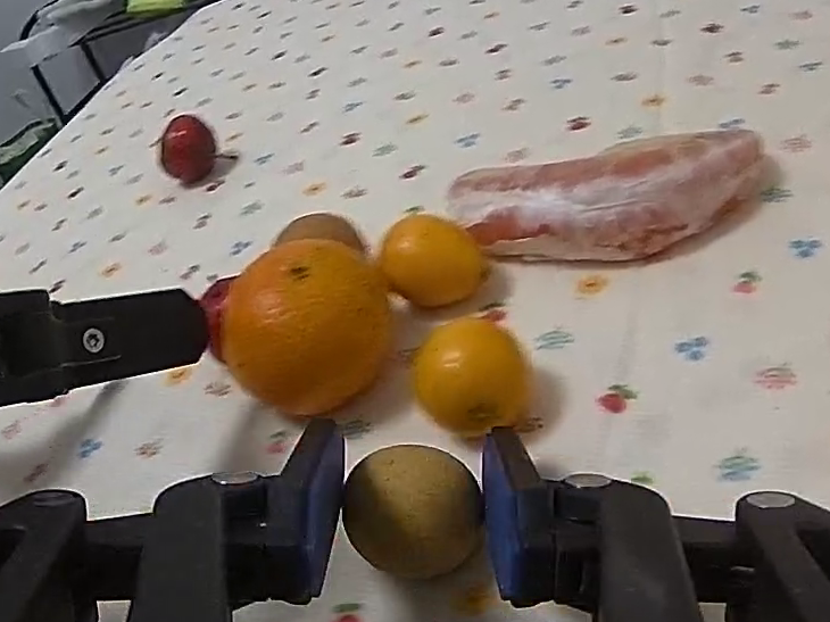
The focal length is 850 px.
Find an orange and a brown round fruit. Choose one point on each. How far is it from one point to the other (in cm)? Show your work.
Orange: pixel (309, 322), depth ≈ 18.7 cm
Brown round fruit: pixel (409, 502), depth ≈ 12.2 cm
Offset in the image plane ≈ 3.1 cm
Depth offset = 18.7 - 12.2 = 6.5 cm
Distance = √(offset in the image plane² + depth offset²) = √(3.1² + 6.5²) = 7.2 cm
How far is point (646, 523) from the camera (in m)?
0.09
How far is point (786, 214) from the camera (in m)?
0.20
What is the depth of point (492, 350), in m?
0.17
